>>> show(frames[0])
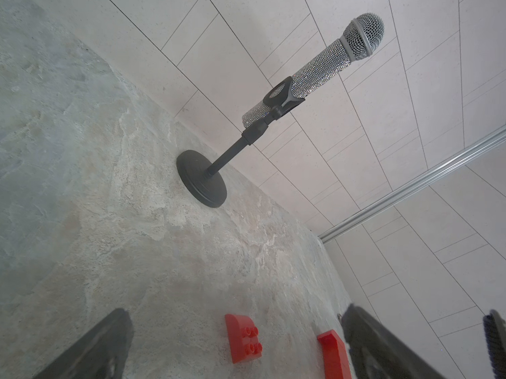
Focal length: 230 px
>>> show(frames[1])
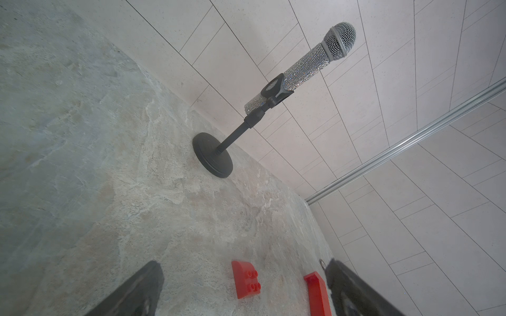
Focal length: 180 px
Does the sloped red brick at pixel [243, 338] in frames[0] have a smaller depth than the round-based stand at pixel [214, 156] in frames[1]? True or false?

True.

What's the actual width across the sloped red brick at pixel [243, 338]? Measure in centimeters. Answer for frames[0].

4 cm.

